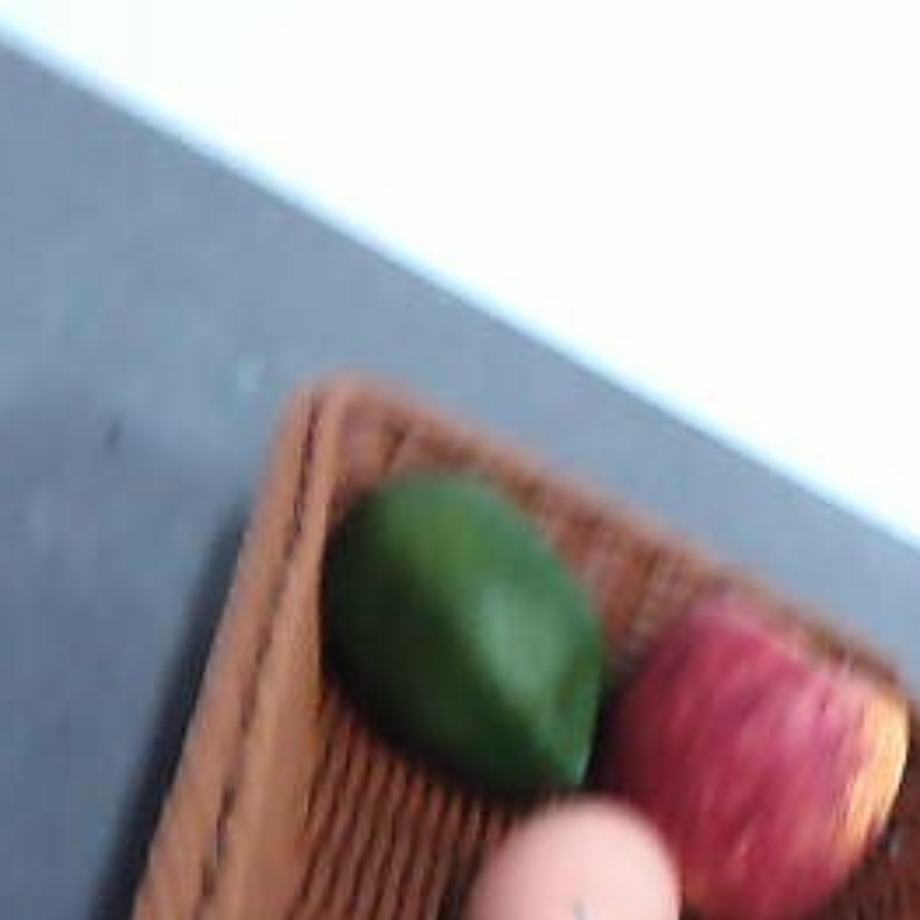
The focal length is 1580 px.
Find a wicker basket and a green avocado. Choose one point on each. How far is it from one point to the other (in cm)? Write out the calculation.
Wicker basket: pixel (313, 851), depth ≈ 33.6 cm
Green avocado: pixel (460, 624), depth ≈ 36.0 cm
Difference across the image ≈ 5.6 cm
Depth difference = 36.0 - 33.6 = 2.4 cm
Straight-line distance = √(difference across the image² + depth difference²) = √(5.6² + 2.4²) = 6.1 cm
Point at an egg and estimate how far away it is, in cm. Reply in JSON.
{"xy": [585, 869], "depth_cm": 31.4}
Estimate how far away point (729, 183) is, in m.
0.709
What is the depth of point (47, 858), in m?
0.306
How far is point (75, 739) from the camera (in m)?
0.338
